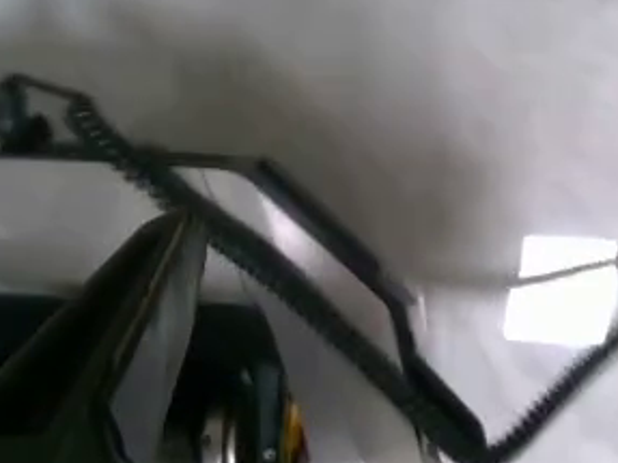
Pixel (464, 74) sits 66.3 centimeters from the camera.
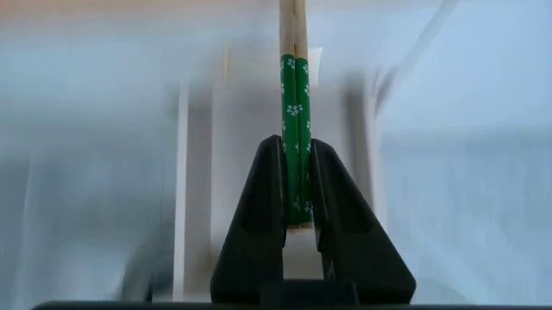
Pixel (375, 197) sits 44.1 centimeters from the camera.
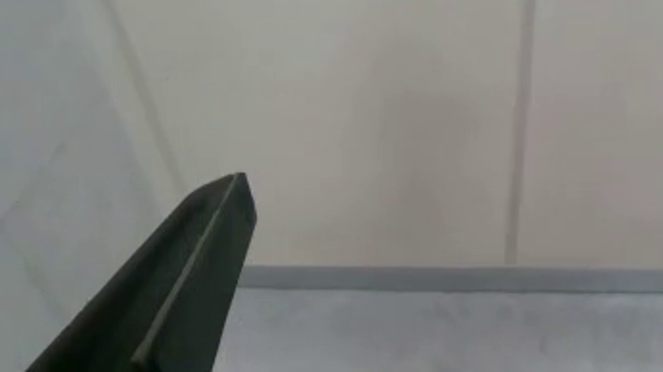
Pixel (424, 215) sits 69.5 centimeters from the camera.
